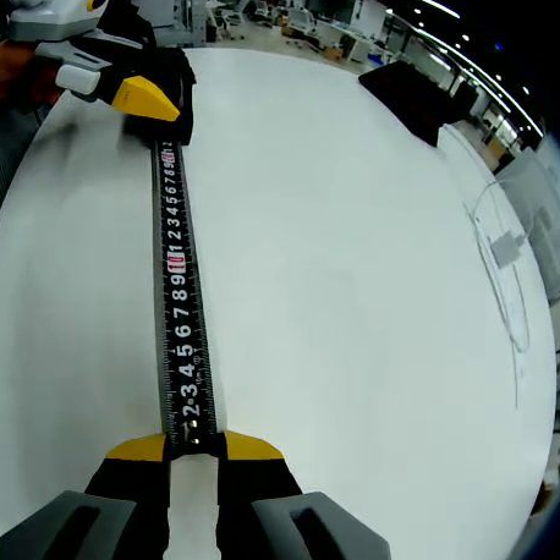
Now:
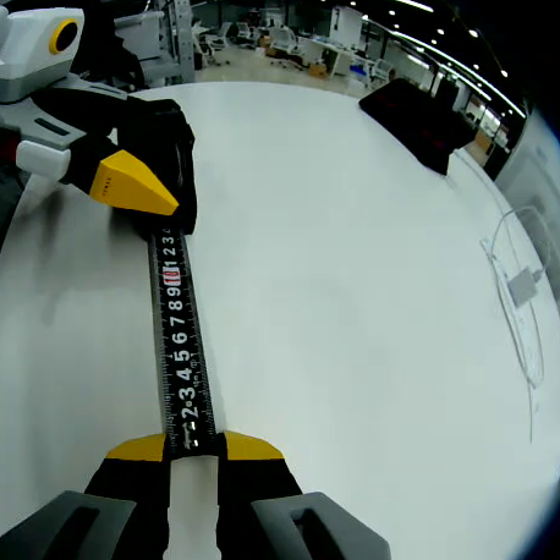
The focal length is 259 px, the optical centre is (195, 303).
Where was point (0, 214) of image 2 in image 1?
[19, 141]
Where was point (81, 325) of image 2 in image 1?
[85, 211]
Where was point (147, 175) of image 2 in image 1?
[157, 91]
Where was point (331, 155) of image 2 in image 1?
[323, 113]
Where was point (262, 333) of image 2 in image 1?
[240, 221]
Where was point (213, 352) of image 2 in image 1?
[196, 231]
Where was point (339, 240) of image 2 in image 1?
[317, 168]
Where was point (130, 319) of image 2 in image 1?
[128, 205]
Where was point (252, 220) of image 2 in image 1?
[241, 146]
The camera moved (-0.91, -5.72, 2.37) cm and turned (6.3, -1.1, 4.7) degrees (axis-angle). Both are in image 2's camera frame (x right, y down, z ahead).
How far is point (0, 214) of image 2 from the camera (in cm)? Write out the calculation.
Same point in image 1: (19, 141)
Lens distortion: too large to triangulate
Depth ≈ 21.7 cm
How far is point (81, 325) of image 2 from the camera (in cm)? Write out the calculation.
Same point in image 1: (85, 211)
Lens distortion: too large to triangulate
Depth ≈ 15.6 cm
